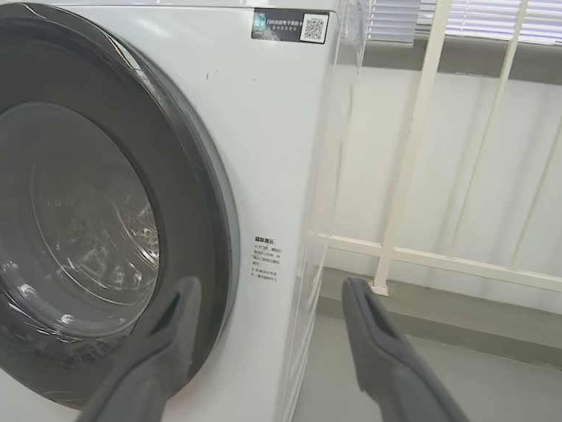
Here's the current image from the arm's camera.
What distance separates the spot at pixel (539, 39) from the camera? No need to be exact. Reply in plain English.
The depth is 1053 mm.
closest to cam between the spot at pixel (286, 122) and the spot at pixel (459, 376)? Reply in plain English.
The spot at pixel (286, 122) is closer to the camera.
Which one is farther, camera-wise: the spot at pixel (491, 127) or the spot at pixel (88, 304)? Reply in plain English.
The farther one is the spot at pixel (491, 127).
Can you tell how far the spot at pixel (408, 113) is from the camera? No need to be exact. Reply in plain English.
It's about 1161 mm away.
